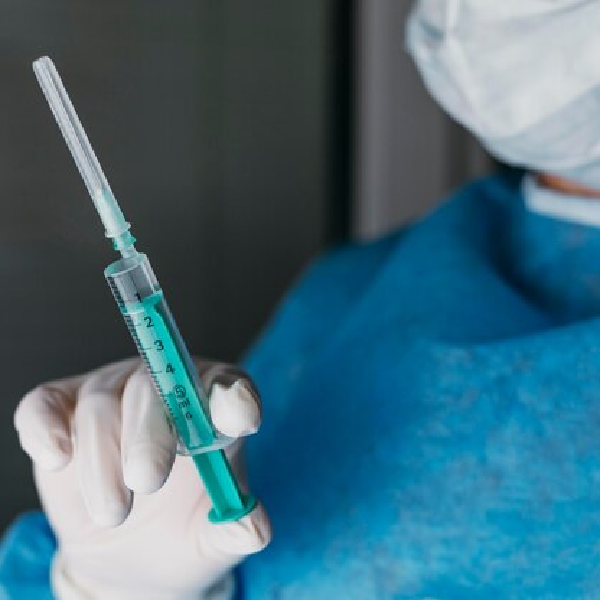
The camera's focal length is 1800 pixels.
What's the range from the camera to the syringe, in millimeters?
Answer: 543 millimeters.
does the camera sit more than 1000 millimeters from the syringe needle
Answer yes or no.
Answer: No.
Camera-to-point (x=437, y=478) range, in millimeters?
Answer: 621 millimeters.
Looking at this photo, what's the depth of point (x=395, y=359), in millimeters?
Answer: 662 millimeters.
Camera distance of point (x=567, y=411), in millimeters?
Answer: 617 millimeters.
Distance of point (x=328, y=400) from the lens, in millimeters?
Answer: 672 millimeters.
Roughly how far is the syringe needle at (x=82, y=153) from the syringe at (x=150, y=320) in the actual scene, in millimeters?
Answer: 55 millimeters.
